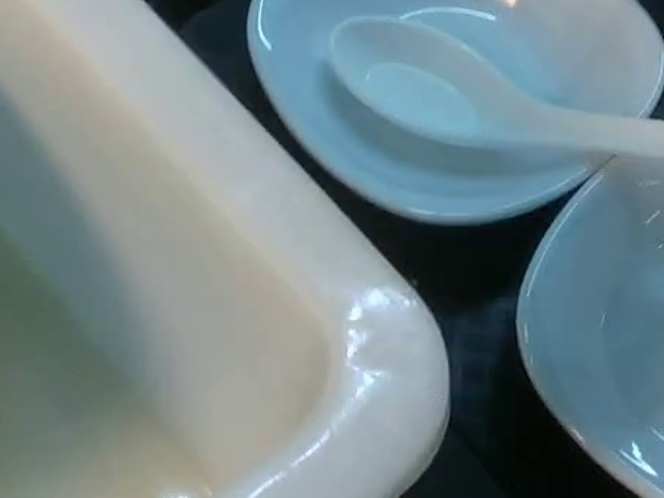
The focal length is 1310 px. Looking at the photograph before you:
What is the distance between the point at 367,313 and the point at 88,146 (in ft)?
0.31

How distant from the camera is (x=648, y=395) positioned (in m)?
0.40

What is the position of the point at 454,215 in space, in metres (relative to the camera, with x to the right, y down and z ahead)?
(0.039, -0.011, 0.414)

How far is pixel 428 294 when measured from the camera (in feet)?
1.37

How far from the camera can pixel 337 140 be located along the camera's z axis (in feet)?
1.43

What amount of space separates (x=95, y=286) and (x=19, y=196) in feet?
0.12

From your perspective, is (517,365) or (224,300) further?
(517,365)

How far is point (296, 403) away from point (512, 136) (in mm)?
161

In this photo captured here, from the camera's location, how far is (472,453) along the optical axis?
0.39 meters

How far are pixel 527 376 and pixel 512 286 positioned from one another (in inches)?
1.22

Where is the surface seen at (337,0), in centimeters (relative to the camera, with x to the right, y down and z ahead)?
(0.2, -8.7, 45.7)

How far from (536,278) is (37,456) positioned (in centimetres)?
15.7

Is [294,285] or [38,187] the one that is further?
[38,187]

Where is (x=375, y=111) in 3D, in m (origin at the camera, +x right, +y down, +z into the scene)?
(0.015, -0.046, 0.435)

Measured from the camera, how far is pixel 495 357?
407 mm

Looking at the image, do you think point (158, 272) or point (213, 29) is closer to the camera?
point (158, 272)

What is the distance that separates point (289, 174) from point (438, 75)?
0.588 feet

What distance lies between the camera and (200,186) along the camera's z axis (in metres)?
0.28

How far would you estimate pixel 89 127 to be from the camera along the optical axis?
0.31 metres

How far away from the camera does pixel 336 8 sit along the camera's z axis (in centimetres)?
45.6

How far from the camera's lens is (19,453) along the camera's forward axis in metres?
0.40
